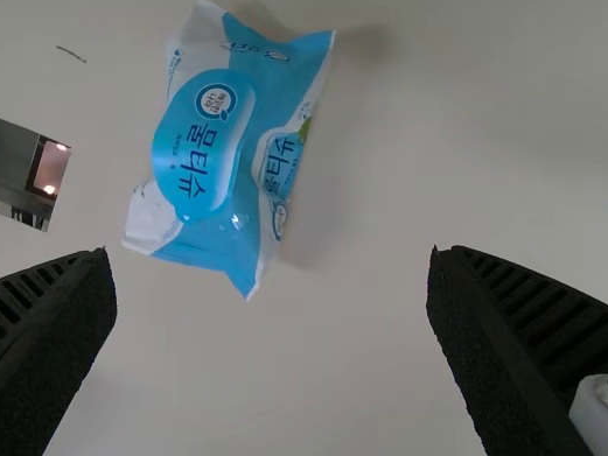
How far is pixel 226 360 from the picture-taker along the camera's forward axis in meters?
0.29

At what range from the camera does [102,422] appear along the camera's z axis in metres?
0.31

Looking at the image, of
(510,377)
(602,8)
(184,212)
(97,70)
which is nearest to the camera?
(510,377)

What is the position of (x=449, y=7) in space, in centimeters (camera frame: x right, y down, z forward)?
(8.5, -12.9, 26.6)

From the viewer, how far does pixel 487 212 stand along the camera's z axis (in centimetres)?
26.9

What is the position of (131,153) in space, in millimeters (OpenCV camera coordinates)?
(-112, -48, 298)

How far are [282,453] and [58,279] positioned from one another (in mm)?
240

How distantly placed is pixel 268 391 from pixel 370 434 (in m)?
0.07

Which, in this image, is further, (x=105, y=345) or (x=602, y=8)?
(x=105, y=345)

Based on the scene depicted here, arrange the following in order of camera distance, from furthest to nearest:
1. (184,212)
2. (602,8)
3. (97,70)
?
(97,70) > (602,8) > (184,212)

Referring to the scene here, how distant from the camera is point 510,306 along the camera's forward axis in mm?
89

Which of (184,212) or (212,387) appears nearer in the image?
(184,212)

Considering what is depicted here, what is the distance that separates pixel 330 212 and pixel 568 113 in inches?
5.82

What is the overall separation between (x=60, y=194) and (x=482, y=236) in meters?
0.27

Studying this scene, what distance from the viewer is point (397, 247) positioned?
277 millimetres

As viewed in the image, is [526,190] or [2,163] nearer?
[526,190]

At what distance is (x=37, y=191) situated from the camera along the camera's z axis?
0.31 m

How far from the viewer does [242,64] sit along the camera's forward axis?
0.790ft

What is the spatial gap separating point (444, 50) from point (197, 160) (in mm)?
158

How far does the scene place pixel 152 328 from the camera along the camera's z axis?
0.987ft

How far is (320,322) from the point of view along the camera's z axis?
0.938ft

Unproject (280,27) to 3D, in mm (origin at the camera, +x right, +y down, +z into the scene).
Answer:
(-14, -122, 280)

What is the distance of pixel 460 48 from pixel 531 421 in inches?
9.76
